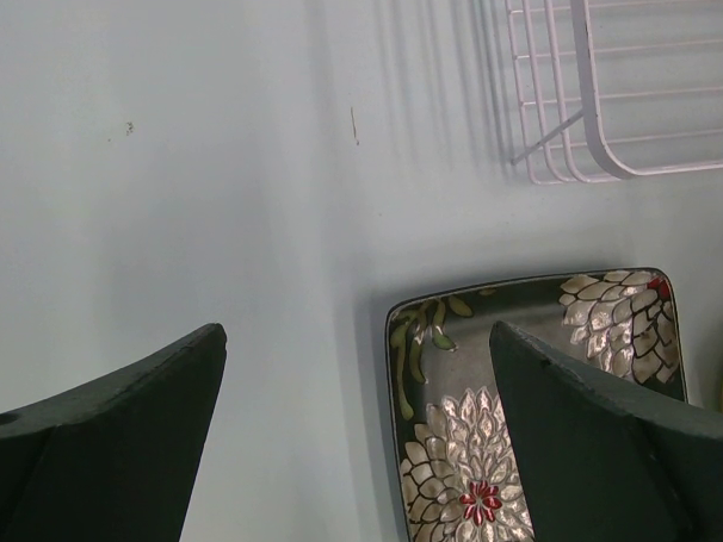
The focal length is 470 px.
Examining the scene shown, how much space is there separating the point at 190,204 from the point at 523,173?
221 mm

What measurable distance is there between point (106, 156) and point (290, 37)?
0.138m

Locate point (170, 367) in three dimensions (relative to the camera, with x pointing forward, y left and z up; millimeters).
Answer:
(109, 45, -23)

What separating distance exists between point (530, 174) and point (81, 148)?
0.285m

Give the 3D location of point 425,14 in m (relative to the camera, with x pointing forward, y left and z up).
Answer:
(0.313, -0.043, 0.172)

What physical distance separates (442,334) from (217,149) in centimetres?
18.3

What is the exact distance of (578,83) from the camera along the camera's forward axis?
0.325m

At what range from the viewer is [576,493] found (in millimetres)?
88

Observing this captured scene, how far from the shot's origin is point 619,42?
331 mm

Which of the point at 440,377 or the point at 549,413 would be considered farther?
the point at 440,377

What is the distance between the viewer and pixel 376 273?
0.305 m

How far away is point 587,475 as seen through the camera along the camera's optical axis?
0.083 m

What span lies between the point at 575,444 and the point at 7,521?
93 millimetres

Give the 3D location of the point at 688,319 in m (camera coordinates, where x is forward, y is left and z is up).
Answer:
(0.333, -0.237, -0.035)

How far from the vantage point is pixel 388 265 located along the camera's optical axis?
0.306 meters

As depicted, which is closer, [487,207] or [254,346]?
[254,346]

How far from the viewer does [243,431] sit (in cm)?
29.3

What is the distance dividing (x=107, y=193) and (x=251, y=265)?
97 millimetres

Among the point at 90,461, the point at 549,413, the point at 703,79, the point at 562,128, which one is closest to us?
the point at 90,461

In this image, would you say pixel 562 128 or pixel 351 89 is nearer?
pixel 562 128

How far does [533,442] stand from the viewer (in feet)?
0.361

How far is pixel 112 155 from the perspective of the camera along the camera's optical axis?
28.7 cm

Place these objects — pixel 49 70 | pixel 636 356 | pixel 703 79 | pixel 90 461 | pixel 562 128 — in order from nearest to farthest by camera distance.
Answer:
pixel 90 461
pixel 562 128
pixel 49 70
pixel 636 356
pixel 703 79
